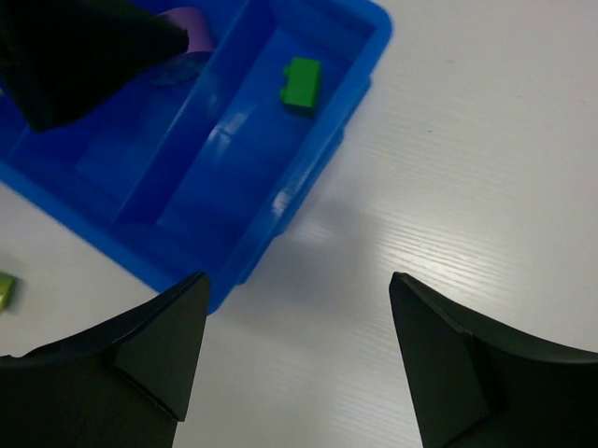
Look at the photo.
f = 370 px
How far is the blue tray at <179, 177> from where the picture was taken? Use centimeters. ~28.3 cm
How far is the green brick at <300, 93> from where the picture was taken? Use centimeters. ~24.9 cm
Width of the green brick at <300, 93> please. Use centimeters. ~2.2 cm
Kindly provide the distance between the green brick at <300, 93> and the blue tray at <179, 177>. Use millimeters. ~112 mm
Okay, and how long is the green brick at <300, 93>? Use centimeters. ~3.6 cm
